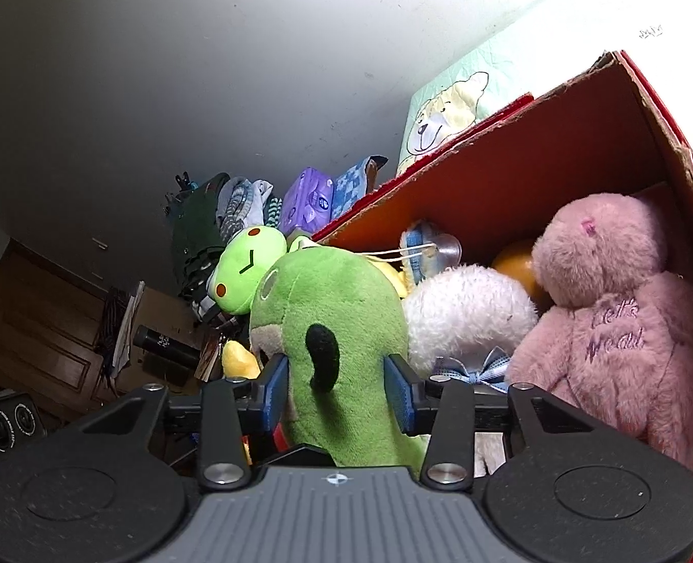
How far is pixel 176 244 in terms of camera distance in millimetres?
742

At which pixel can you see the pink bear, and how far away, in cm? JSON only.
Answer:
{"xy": [634, 326], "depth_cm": 11.2}

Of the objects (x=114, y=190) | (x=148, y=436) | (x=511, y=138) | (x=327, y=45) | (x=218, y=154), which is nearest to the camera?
(x=148, y=436)

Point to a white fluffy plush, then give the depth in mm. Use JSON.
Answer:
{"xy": [471, 316], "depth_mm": 162}

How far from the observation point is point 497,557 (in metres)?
0.038

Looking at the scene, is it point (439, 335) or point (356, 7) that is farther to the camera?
point (356, 7)

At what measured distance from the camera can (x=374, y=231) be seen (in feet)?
0.812

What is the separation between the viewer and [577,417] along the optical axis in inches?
2.75

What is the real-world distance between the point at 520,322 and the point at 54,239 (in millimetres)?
2210

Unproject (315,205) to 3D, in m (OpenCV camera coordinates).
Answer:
(-0.052, -0.128, 0.636)

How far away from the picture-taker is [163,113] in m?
0.730

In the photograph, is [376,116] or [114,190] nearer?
[376,116]

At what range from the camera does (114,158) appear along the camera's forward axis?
907 millimetres

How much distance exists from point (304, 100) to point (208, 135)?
0.871 feet

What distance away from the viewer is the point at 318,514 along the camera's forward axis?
49mm

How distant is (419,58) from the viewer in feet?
1.708

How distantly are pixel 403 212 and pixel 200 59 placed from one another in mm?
600

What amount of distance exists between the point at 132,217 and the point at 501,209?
131.1cm

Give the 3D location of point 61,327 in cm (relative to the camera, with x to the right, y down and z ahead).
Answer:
(-183.2, 31.4, 195.0)
